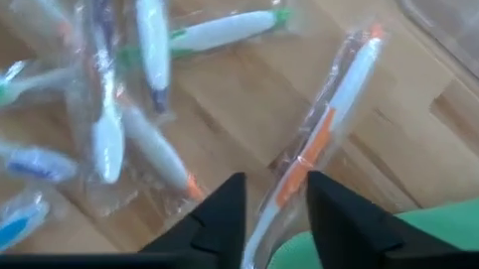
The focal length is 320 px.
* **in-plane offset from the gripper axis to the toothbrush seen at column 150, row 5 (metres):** left by 0.064, up by 0.057
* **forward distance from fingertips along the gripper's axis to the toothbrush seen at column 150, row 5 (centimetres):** 8.5
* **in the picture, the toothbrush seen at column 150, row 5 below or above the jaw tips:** above
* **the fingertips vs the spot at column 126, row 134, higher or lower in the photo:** lower
